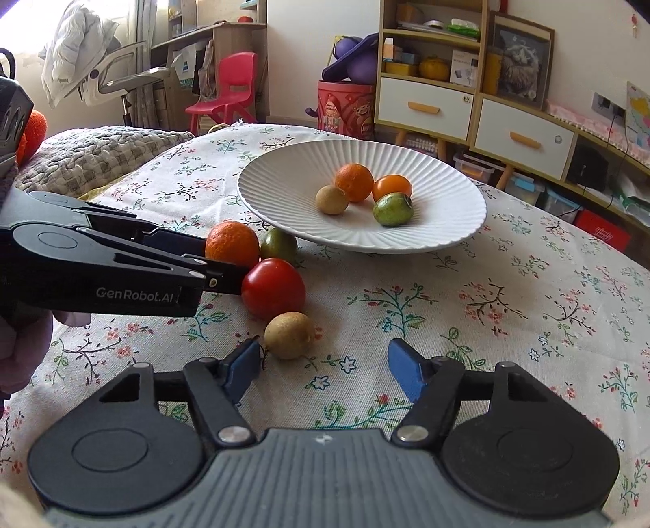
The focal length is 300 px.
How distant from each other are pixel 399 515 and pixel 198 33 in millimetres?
1949

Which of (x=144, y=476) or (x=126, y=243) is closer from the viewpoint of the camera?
(x=144, y=476)

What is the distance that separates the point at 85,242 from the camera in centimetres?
9.1

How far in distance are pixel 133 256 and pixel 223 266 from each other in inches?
2.52

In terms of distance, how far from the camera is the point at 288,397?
14.2cm

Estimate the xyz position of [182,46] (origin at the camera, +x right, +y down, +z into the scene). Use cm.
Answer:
(-91.4, -148.8, 137.9)

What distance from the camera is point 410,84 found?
3.024 ft

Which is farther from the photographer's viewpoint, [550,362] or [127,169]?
[127,169]

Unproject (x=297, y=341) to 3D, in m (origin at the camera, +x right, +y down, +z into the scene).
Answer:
(-0.013, 0.034, 0.153)

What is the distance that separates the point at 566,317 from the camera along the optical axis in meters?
0.186

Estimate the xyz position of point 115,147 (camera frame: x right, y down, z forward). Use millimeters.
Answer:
(-327, -202, 362)

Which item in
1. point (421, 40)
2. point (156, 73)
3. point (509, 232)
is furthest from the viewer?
point (156, 73)

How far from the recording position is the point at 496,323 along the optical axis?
0.182m

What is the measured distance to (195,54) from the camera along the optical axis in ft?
4.356

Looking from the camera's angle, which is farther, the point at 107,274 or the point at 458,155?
the point at 458,155

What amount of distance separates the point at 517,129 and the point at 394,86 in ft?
1.592

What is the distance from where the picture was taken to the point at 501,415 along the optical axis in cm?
5.6

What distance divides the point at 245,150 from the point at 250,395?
0.362m

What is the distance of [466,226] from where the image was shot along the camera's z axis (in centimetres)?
19.9

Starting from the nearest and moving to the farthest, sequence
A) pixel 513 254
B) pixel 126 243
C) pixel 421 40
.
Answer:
pixel 126 243, pixel 513 254, pixel 421 40

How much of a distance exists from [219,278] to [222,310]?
3.1cm

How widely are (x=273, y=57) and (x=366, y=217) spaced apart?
5.452 feet

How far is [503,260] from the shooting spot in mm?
237
